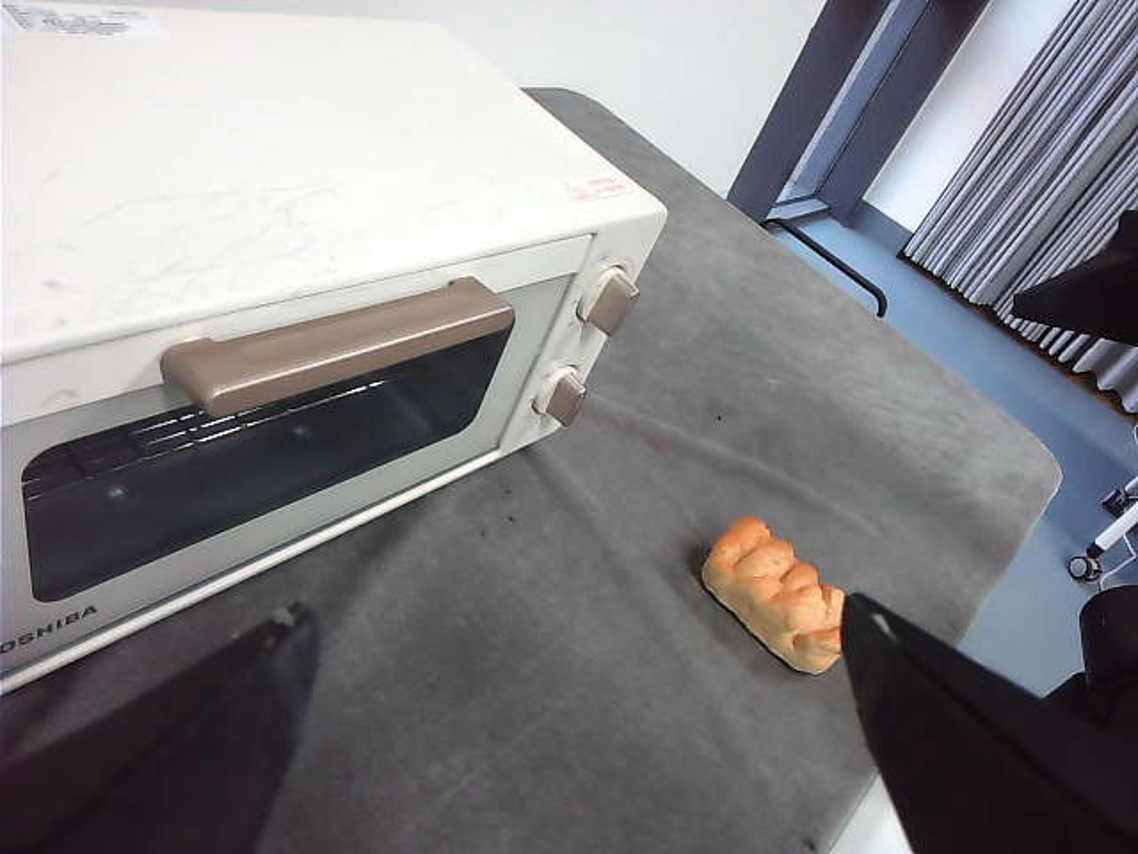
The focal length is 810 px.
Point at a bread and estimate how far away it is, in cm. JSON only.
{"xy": [777, 593], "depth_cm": 50.9}
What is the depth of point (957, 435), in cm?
83.2
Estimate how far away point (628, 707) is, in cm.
45.3
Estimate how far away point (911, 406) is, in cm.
83.9
